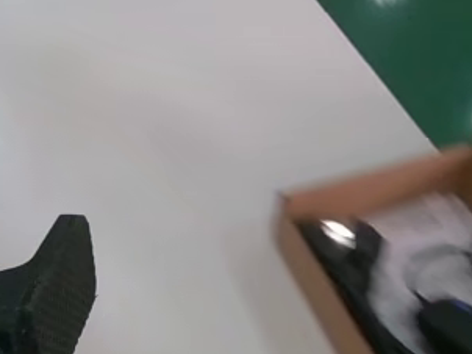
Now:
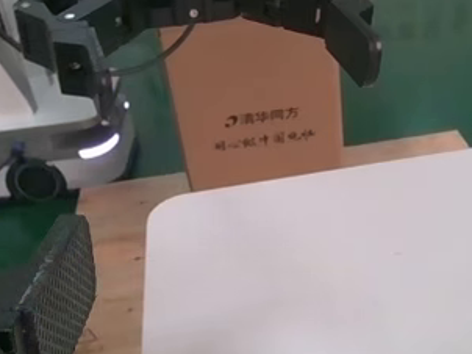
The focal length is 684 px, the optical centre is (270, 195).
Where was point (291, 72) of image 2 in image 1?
out of view
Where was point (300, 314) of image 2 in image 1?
out of view
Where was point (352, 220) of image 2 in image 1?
[5, 24]
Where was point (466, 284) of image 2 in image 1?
[117, 90]
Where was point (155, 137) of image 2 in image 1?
out of view
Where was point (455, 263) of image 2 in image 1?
[110, 70]
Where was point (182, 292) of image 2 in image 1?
out of view
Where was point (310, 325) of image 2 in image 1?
out of view
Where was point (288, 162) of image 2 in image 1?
out of view
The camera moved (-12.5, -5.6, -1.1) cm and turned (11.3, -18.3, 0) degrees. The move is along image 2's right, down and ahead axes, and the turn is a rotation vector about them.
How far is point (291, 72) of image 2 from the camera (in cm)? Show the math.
In image 1: out of view, so can't triangulate
Estimated depth ≈ 155.6 cm
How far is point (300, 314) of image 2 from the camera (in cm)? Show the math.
In image 1: out of view, so can't triangulate
Estimated depth ≈ 64.6 cm
